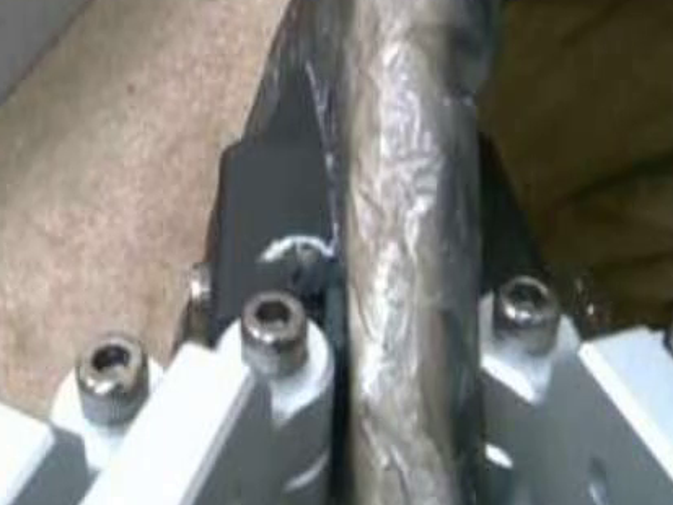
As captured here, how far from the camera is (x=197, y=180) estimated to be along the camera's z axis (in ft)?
1.956

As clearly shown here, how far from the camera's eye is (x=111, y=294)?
55.1cm

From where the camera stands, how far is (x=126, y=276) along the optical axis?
559mm

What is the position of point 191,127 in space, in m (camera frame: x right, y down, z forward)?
(-0.114, -0.073, 0.619)

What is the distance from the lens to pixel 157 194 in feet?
1.933

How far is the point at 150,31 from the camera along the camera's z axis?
66.0cm

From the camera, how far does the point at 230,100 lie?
2.072 ft

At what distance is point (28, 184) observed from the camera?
1.927ft

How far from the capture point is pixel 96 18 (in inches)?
26.16

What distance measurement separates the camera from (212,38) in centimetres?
66.0

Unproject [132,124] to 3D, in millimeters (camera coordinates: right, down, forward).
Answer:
(-161, -75, 618)

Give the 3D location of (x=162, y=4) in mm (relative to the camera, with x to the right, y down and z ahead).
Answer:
(-152, -162, 677)
